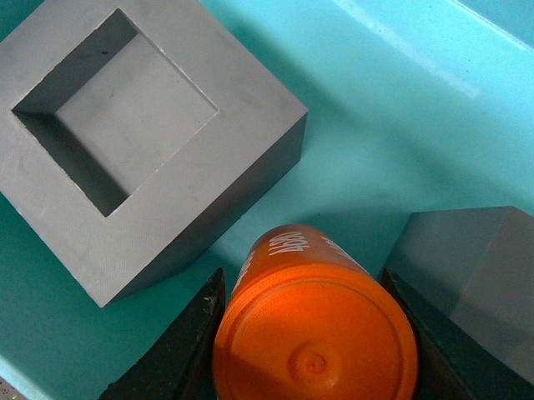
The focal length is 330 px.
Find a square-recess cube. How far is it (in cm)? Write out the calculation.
Pixel: (147, 129)
Edge pixels: (25, 219), (226, 30)
Size in pixels = √((226 - 25)² + (219 - 30)²) = 276 px
Actual size ≈ 8.8 cm
Distance = focal length · actual size / size in pixels = 330 · 8.8 / 276 = 10.5 cm
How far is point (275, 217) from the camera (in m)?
0.178
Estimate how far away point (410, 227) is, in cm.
16.5
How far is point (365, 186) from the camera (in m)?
0.175
